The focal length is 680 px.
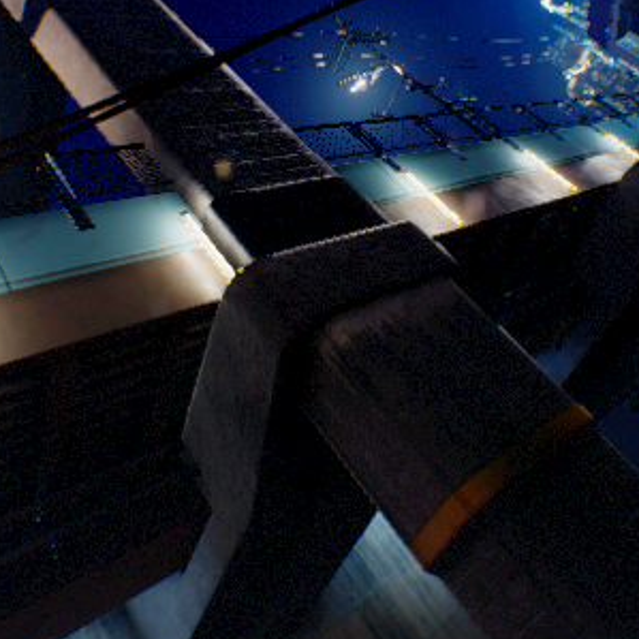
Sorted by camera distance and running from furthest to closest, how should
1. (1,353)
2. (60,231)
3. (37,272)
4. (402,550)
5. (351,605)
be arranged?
(402,550) → (351,605) → (60,231) → (37,272) → (1,353)

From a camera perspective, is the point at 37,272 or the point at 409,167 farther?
the point at 409,167

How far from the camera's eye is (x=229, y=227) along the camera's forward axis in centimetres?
1095

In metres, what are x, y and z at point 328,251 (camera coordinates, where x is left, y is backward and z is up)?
(-0.15, -10.97, 1.20)

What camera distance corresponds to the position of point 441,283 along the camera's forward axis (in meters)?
11.6

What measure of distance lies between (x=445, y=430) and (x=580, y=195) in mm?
11368

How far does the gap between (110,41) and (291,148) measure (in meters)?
4.61

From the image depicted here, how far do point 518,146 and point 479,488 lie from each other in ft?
40.4

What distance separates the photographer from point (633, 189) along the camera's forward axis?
18.8 meters

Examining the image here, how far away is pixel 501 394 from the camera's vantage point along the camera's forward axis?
10187 mm

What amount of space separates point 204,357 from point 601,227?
13.7 meters

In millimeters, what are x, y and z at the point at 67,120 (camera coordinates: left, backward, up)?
(1176, -3086, 947)

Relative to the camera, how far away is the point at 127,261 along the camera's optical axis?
10482 millimetres

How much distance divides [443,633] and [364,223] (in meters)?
11.3

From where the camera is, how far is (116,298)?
32.7 feet

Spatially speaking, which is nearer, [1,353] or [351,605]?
[1,353]

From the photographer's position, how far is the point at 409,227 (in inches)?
482

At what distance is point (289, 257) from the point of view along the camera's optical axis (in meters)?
10.5

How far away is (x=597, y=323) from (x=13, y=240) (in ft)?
55.6

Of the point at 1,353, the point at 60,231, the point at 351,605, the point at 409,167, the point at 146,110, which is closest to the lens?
the point at 1,353

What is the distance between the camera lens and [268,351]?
9.95m

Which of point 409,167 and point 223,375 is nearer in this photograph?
point 223,375

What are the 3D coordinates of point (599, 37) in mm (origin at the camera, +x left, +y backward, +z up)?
(-11047, -25013, 11173)
